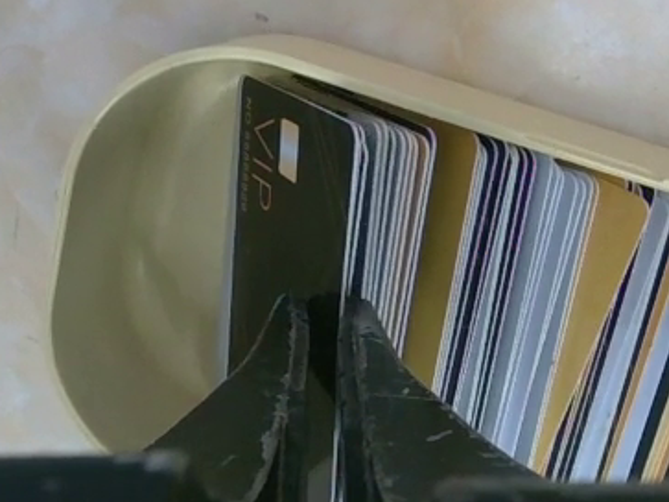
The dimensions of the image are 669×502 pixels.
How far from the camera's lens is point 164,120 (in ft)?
0.58

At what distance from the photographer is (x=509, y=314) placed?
6.12 inches

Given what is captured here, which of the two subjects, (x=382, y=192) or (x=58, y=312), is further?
(x=58, y=312)

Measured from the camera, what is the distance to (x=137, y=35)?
0.599 ft

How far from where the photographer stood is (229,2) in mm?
177

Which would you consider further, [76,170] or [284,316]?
[76,170]

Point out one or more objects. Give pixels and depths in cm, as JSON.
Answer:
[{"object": "dark card marked VIP", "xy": [281, 191], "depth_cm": 14.9}, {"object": "oval cream tin", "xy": [105, 310], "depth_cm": 17.8}]

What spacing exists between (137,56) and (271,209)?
6.0 centimetres

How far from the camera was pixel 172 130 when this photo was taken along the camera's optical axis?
178 mm

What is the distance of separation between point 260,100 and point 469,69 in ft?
0.17

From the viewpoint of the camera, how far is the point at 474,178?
14.7cm

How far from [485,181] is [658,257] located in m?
0.04

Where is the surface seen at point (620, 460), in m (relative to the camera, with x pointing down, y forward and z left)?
(0.043, 0.166, -0.059)

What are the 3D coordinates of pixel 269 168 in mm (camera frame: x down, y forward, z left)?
(-15, 149, 12)

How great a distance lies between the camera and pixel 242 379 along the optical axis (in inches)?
4.06

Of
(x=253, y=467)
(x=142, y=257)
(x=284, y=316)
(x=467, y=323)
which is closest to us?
(x=253, y=467)

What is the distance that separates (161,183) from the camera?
0.598ft

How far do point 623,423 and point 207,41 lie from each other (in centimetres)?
12.2
